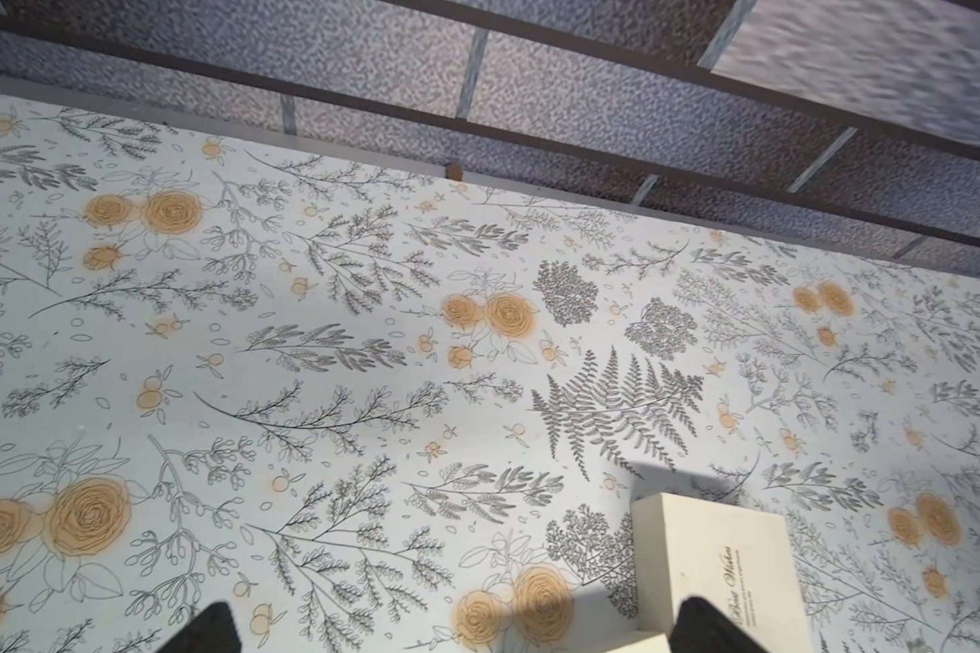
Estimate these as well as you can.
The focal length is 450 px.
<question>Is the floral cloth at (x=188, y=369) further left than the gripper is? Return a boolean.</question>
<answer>True</answer>
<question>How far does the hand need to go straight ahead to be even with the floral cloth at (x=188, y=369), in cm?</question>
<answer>19.3 centimetres</answer>
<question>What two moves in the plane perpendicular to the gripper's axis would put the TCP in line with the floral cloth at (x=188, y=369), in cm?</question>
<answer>16.7 centimetres left; 4.4 centimetres down</answer>
